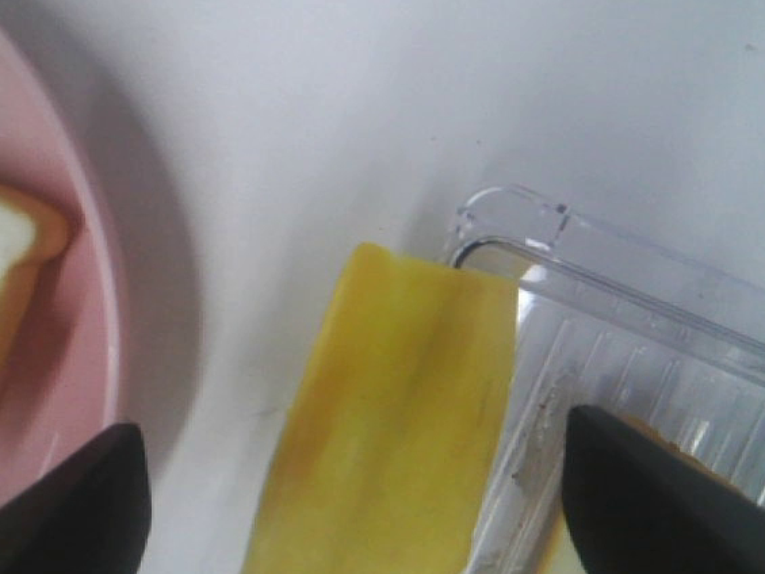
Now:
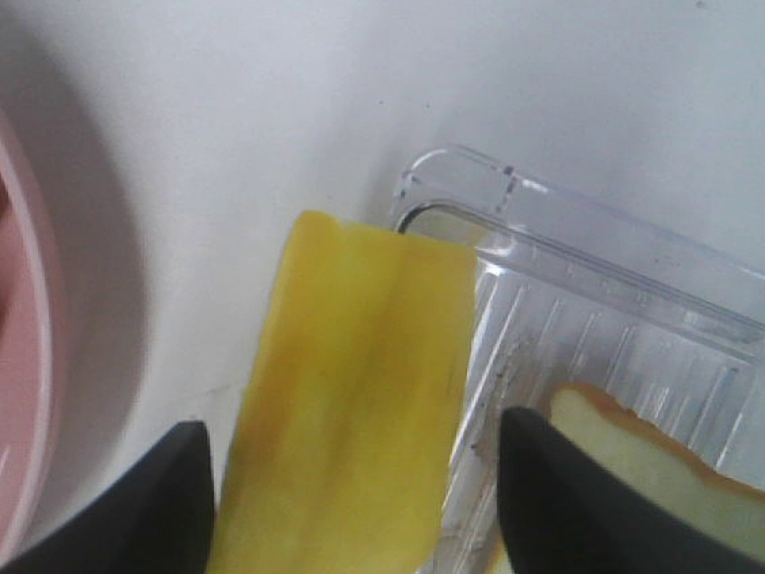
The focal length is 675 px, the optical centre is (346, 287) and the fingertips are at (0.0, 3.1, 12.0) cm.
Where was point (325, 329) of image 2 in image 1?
[372, 354]
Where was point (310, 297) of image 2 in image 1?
[360, 323]
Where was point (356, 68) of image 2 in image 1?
[411, 105]
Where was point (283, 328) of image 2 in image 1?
[331, 352]
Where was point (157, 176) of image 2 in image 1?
[216, 205]
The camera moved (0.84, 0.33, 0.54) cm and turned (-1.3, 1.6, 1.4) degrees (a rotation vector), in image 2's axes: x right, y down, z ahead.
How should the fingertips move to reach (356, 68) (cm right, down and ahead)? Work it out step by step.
Match in image 1: (411, 105)
Lens distortion: small
Corrected for the turn = (411, 105) rotated by (1.3, -1.6, -1.4) degrees = (388, 88)
Parallax in x = 388 − 356 = 32 px
Pixels from centre = 388 − 346 = 42 px
Depth = (focal length × move right − pixels from centre × move ahead) / parallax = (675 × 0.84 − 42 × 0.54) / 32 = (567 − 22.68) / 32 = 544.32 / 32 = 17.0 cm
Right of the camera = (x − centre x) × depth / focal length = (356 − 346) × 17.0 / 675 = 0.3 cm
Down from the camera = (y − centre y) × depth / focal length = (68 − 287) × 17.0 / 675 = -5.5 cm
Offset = (right, down, depth) − fingertips = (0.3, -5.5, 17.0) − (0.0, 3.1, 12.0) = (0.3, -8.6, 5.0) cm
Would closing now pinch that exact spot? no
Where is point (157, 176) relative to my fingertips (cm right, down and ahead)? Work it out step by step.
Match in image 1: (216, 205)
Lens distortion: small
Corrected for the turn = (216, 205) rotated by (1.3, -1.6, -1.4) degrees = (194, 192)
Parallax in x = 194 − 157 = 37 px
Pixels from centre = 194 − 346 = -152 px
Depth = (focal length × move right − pixels from centre × move ahead) / parallax = (675 × 0.84 − (-152) × 0.54) / 37 = (567 − (-82.08)) / 37 = 649.08 / 37 = 17.5 cm
Right of the camera = (x − centre x) × depth / focal length = (157 − 346) × 17.5 / 675 = -4.9 cm
Down from the camera = (y − centre y) × depth / focal length = (176 − 287) × 17.5 / 675 = -2.9 cm
Offset = (right, down, depth) − fingertips = (-4.9, -2.9, 17.5) − (0.0, 3.1, 12.0) = (-4.9, -6.0, 5.5) cm
Would closing now pinch that exact spot? no
